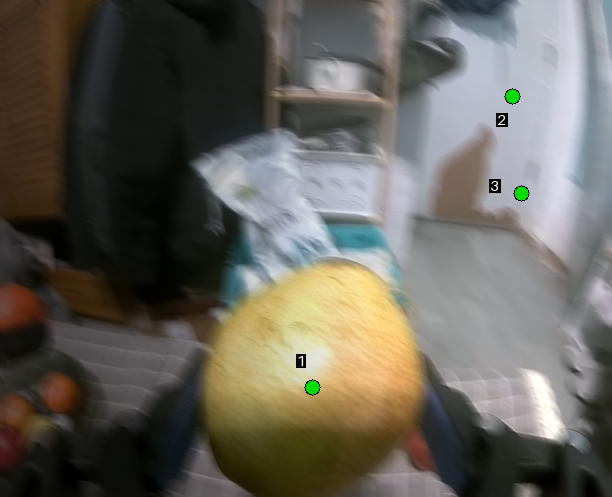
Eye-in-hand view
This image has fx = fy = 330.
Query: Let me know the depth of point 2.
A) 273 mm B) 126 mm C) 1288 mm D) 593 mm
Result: C) 1288 mm
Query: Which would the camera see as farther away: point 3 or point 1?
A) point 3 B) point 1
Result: A) point 3
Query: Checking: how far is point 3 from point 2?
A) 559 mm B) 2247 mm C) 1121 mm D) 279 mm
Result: A) 559 mm
